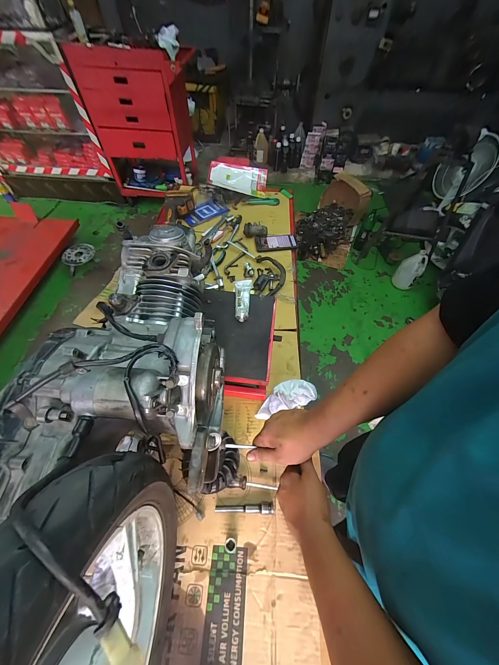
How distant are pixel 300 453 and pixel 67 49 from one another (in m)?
2.564

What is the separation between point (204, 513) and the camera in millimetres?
529

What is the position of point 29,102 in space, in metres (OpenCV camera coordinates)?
(-1.612, -1.690, 1.849)

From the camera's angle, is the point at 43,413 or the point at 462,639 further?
the point at 43,413

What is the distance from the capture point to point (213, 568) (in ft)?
1.602

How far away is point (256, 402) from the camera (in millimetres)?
658

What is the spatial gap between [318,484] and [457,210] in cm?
193.7

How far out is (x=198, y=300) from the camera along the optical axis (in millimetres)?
432

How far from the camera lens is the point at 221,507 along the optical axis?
535mm

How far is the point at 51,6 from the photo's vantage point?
4.865 ft

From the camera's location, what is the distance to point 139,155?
6.608 feet

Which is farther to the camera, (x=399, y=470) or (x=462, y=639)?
(x=399, y=470)

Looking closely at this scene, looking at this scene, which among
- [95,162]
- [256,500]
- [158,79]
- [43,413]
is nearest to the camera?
[43,413]

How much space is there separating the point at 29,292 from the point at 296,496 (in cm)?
200.5

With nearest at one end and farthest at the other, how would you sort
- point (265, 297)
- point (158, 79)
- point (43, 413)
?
point (43, 413), point (265, 297), point (158, 79)

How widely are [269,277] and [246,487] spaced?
2.080ft

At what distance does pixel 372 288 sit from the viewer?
6.103 feet

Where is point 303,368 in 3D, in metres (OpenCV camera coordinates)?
(0.319, 0.212, 1.496)

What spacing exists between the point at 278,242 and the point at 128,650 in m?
1.055

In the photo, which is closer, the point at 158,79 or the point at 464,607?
the point at 464,607

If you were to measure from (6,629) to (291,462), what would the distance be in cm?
34.5

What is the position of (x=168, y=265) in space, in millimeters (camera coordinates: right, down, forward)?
(-125, -104, 391)

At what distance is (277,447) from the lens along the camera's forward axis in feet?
1.354
